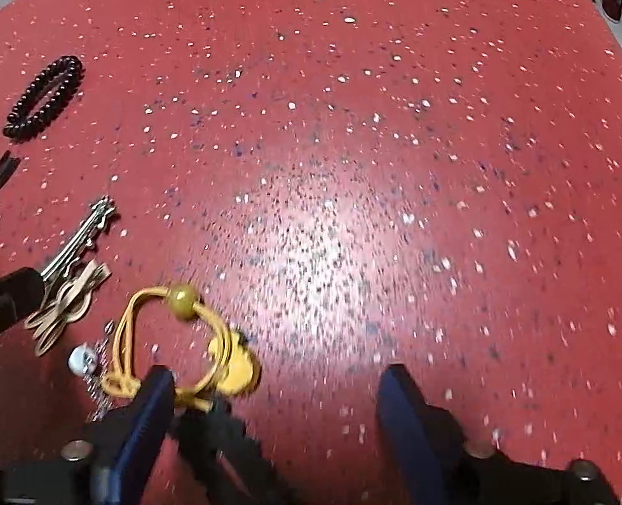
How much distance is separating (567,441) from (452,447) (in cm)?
9.5

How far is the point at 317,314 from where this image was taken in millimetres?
145

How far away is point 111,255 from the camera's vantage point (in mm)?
158

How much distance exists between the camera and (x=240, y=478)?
0.12 m

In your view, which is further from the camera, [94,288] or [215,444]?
[94,288]

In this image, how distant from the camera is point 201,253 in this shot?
0.16 meters

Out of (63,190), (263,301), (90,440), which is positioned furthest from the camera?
(63,190)

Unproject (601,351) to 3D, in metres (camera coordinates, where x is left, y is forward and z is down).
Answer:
(-0.128, 0.132, 0.040)

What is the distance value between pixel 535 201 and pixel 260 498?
0.545 ft

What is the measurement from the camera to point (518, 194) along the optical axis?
0.15 meters

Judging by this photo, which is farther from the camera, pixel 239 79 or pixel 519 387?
pixel 239 79

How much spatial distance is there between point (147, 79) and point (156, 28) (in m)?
0.05

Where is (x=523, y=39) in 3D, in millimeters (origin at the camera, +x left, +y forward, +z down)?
(-130, 185, -128)

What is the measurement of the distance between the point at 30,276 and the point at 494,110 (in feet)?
0.72

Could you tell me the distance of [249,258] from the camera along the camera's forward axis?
15.4 cm

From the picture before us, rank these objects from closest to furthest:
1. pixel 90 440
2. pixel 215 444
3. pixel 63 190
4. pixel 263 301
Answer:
pixel 90 440
pixel 215 444
pixel 263 301
pixel 63 190

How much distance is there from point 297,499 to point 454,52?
22.3 cm

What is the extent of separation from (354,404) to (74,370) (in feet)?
0.37

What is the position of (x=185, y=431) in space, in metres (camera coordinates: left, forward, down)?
(0.046, 0.129, 0.067)

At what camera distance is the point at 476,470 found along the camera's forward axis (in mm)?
67

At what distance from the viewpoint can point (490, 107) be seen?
170 mm

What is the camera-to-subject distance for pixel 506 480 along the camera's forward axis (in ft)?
0.21
